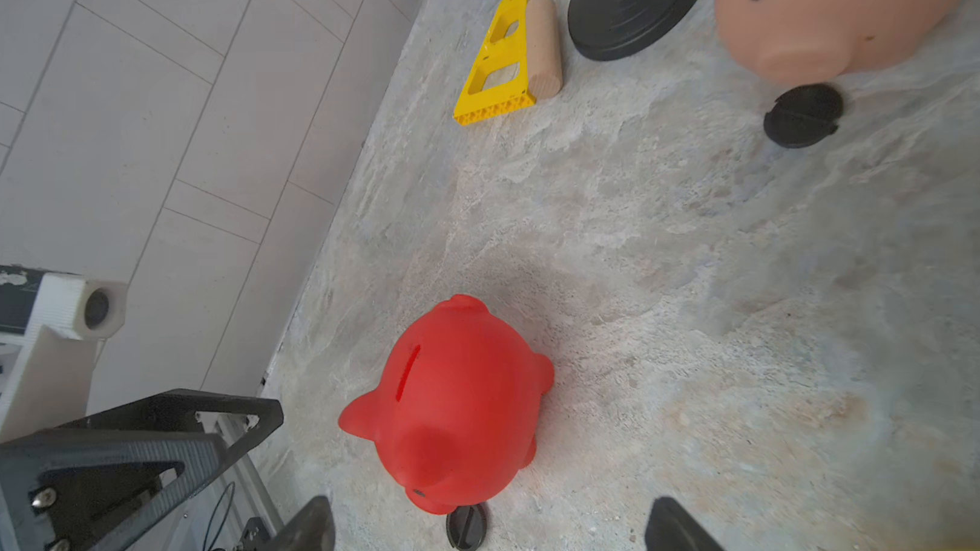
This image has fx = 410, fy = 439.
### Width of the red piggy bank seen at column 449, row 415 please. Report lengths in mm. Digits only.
104

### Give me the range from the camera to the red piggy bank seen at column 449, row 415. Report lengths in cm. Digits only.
22.3

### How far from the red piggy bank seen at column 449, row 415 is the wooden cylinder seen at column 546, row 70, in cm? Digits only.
28.4

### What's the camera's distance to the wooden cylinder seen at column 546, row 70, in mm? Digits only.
356

